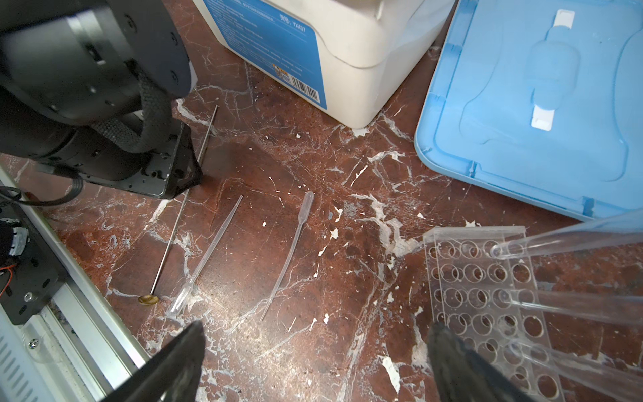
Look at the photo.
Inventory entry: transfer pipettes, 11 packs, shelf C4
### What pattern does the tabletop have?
Marble-like, with pale veins

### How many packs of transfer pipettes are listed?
The entry lists 11 packs.

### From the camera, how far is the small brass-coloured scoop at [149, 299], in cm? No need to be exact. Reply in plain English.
The range from the camera to the small brass-coloured scoop at [149, 299] is 26 cm.

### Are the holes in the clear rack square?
No, they're round

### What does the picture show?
A reddish-brown marbled table holds thin clear pipettes, a long thin scoop, a clear rack with tubes, a white container and a blue plastic lid or tray, with black robot parts at the left.

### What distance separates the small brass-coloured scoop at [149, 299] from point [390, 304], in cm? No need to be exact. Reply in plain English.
The 3D distance between the small brass-coloured scoop at [149, 299] and point [390, 304] comes to 27 cm.

